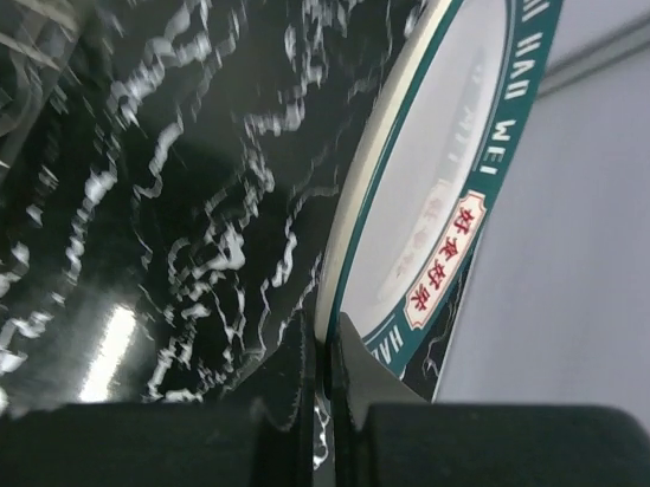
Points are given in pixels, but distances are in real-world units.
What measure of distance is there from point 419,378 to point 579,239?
0.214 metres

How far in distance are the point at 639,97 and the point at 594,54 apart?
3.55 inches

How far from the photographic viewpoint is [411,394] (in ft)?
0.257

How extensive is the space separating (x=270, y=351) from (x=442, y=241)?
0.895 feet

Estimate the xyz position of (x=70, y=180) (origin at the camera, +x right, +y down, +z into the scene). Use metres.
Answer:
(-0.216, -0.054, 0.394)

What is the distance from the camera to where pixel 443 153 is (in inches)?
7.21

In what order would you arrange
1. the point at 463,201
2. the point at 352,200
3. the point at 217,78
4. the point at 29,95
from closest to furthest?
the point at 352,200, the point at 463,201, the point at 29,95, the point at 217,78

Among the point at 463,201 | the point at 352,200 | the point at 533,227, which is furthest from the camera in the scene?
the point at 533,227

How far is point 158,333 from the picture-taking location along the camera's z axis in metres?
0.407

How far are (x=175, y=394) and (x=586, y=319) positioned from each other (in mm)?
367

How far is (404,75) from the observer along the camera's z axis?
3.89 inches

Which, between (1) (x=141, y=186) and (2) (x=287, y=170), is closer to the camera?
(1) (x=141, y=186)

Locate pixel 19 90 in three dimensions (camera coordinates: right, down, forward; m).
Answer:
(-0.253, -0.127, 0.386)

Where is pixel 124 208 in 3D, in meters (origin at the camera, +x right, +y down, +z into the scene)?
(-0.175, -0.030, 0.407)

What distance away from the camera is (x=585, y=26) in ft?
1.636

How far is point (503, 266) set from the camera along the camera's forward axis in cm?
51.3

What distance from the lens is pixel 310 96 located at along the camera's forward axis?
0.481 meters

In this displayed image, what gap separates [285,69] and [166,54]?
0.115m

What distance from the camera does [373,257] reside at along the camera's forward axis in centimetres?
16.9

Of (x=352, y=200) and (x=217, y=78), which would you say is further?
(x=217, y=78)

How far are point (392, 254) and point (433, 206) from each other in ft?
0.107

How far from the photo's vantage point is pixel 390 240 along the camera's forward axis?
177 millimetres

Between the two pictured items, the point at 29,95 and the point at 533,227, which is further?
the point at 533,227
